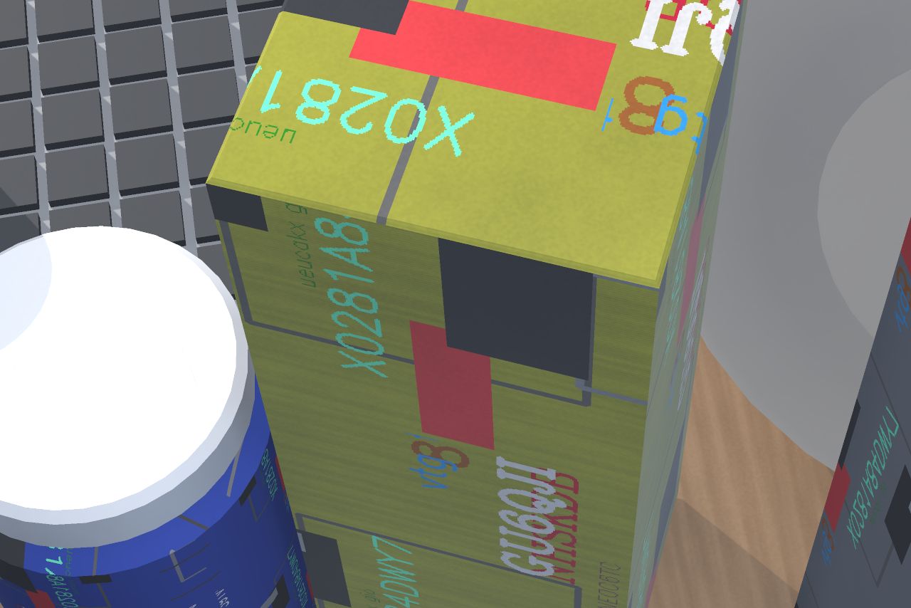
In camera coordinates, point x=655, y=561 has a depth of eighteen inches.
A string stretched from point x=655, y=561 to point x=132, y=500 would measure six inches.
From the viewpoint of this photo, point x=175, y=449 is fifteen inches away.
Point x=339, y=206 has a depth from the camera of twelve inches.
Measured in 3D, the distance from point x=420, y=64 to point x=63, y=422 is four inches.
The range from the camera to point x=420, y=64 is twelve inches.
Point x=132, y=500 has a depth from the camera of fourteen inches.
